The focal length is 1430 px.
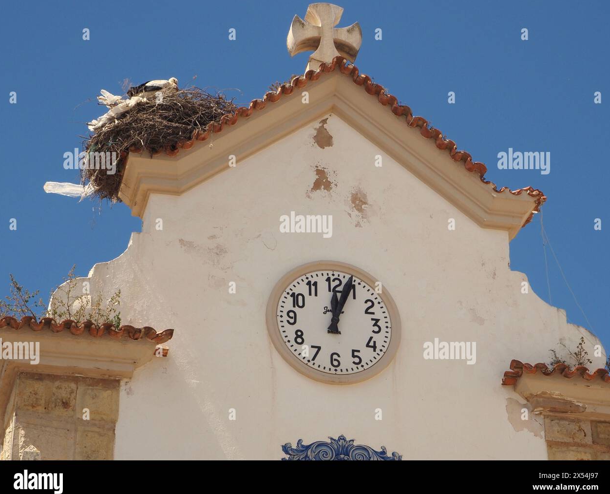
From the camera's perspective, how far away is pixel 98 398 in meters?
12.3

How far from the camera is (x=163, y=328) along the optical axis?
12813 mm

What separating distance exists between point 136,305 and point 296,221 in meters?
1.82

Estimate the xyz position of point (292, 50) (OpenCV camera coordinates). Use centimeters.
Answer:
(-14, -215, 1564)

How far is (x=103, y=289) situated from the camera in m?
12.9

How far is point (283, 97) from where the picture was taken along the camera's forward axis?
46.6 feet

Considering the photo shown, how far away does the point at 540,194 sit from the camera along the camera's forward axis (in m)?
14.4

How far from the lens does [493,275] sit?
45.7ft

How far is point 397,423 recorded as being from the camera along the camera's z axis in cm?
1279

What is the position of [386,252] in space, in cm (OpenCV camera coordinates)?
(78, 5, 1377)

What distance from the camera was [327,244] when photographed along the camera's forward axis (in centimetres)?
1363

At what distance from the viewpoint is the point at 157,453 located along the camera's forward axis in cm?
1213

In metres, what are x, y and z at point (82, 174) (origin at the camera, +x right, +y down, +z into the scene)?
(-2.29, -0.75, 14.74)

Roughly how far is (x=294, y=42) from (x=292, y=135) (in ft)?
5.58

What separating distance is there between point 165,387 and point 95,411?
661 millimetres

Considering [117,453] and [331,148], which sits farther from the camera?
[331,148]

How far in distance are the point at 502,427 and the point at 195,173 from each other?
376cm
